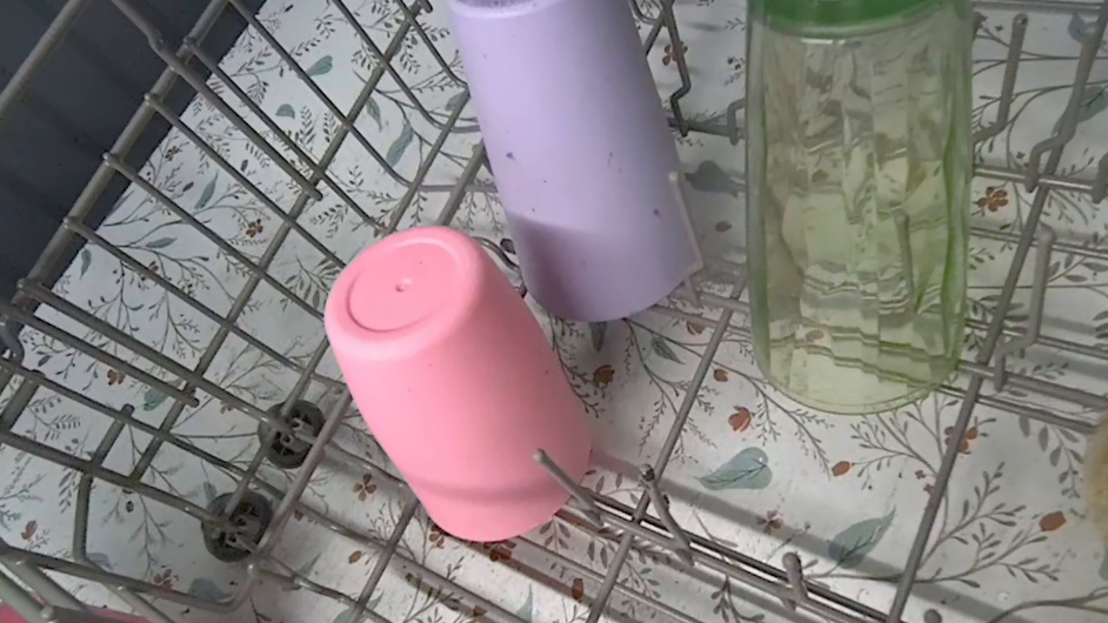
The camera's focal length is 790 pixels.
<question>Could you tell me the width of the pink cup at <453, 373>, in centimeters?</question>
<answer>Measured across, the pink cup at <453, 373> comes to 6.6 centimeters.</answer>
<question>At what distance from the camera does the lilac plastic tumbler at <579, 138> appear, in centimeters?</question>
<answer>From the lens, the lilac plastic tumbler at <579, 138> is about 28.5 centimeters away.</answer>
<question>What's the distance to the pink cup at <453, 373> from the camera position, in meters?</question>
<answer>The distance from the camera to the pink cup at <453, 373> is 0.261 meters.</answer>
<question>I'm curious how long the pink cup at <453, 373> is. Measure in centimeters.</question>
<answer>From one end to the other, the pink cup at <453, 373> is roughly 11.6 centimeters.</answer>
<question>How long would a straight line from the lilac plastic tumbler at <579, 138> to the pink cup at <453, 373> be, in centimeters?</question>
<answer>The estimated distance from the pink cup at <453, 373> to the lilac plastic tumbler at <579, 138> is 9.2 centimeters.</answer>
